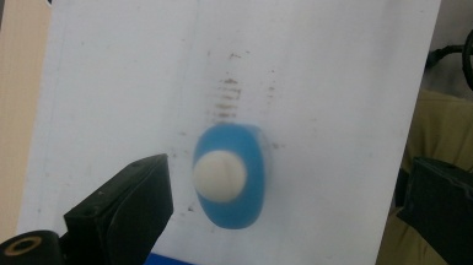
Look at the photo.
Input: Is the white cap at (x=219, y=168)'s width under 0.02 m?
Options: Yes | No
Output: No
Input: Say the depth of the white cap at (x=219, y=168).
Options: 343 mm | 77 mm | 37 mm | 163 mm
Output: 163 mm
